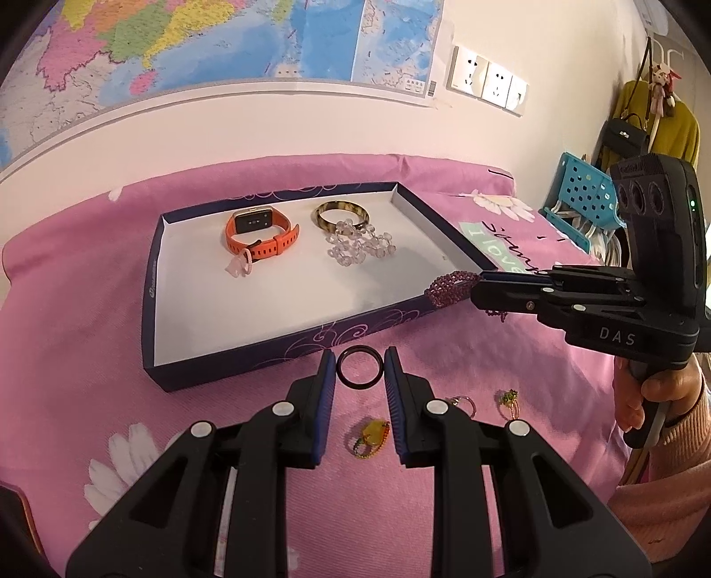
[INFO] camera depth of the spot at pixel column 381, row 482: 12.6 centimetres.
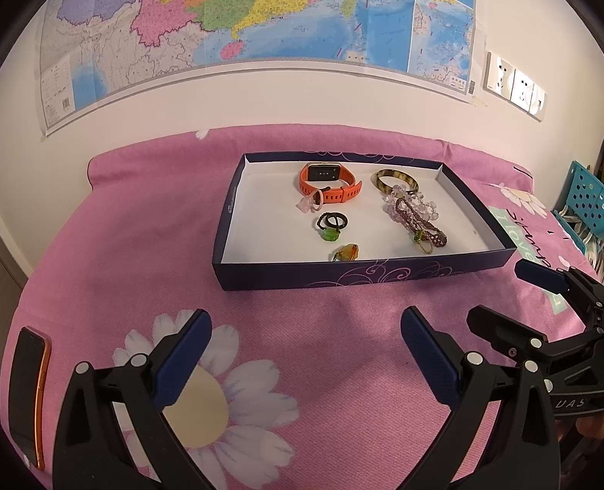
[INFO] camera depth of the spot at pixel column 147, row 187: 29.2 centimetres.
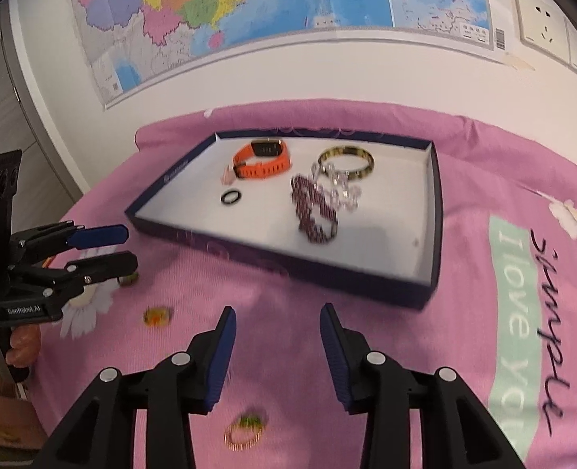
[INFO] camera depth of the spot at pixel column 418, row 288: 12.0 centimetres.
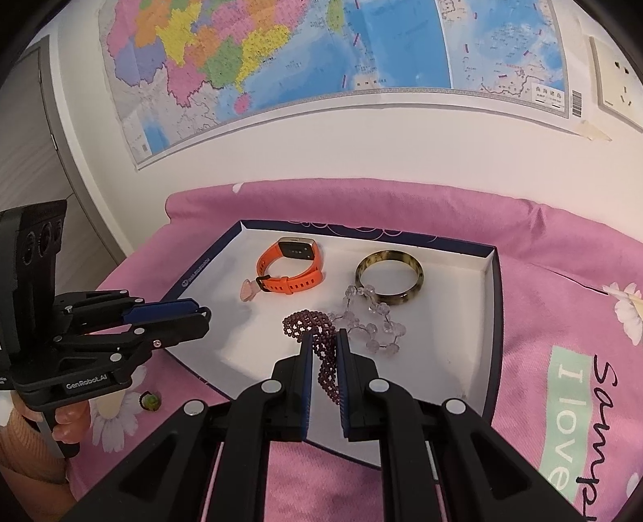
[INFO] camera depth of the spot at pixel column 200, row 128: 36.4 centimetres.
